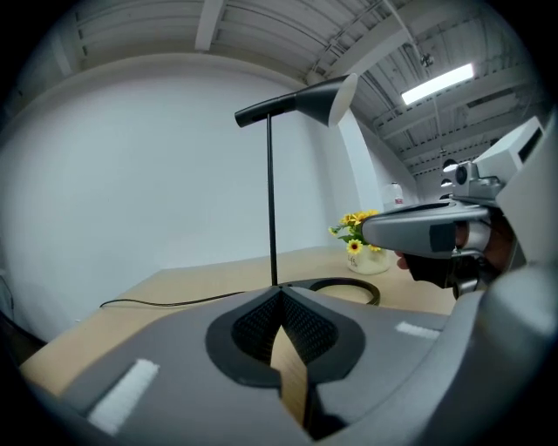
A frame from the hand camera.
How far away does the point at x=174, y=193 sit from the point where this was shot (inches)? Somewhere near 24.1 in.
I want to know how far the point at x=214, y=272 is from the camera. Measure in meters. Looks like 0.454 m.
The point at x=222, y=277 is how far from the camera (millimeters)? Looks like 389 mm.
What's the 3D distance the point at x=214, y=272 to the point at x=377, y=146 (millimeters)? approx 3914 mm
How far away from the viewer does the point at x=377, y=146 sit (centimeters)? Looks like 249.8 cm.
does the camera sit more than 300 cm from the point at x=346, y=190 No.
